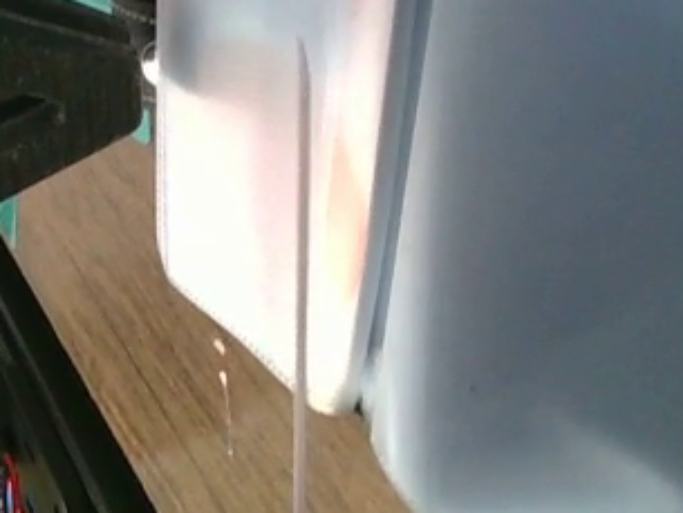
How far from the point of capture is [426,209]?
0.12 meters

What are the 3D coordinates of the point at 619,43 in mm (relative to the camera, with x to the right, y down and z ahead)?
(28, -22, 91)

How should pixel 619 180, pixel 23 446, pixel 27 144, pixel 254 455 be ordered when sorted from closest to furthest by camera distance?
pixel 619 180 → pixel 27 144 → pixel 254 455 → pixel 23 446

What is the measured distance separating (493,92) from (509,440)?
0.144ft

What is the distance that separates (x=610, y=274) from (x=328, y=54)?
5.5cm

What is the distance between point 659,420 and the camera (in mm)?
95

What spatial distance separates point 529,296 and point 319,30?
5.2 centimetres

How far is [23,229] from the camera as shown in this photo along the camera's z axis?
0.35 m

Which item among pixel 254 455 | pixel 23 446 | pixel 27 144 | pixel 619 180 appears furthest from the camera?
pixel 23 446

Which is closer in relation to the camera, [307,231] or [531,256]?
[531,256]

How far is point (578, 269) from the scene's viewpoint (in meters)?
0.10

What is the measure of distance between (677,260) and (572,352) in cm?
1.8

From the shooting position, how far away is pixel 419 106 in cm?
11.9

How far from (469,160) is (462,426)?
0.119 ft

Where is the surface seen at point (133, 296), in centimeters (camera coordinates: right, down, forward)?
(-6.2, 1.2, 25.8)

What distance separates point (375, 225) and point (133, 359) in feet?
0.52

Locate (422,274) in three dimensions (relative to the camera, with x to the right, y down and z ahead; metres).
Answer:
(0.011, 0.003, 0.125)

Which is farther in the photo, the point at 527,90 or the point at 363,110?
the point at 363,110

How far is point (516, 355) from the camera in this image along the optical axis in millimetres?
111

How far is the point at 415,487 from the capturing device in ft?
0.43

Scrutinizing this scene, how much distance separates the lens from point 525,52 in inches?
3.99

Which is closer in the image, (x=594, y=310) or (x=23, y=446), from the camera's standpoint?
(x=594, y=310)

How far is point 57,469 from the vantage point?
34.5 centimetres
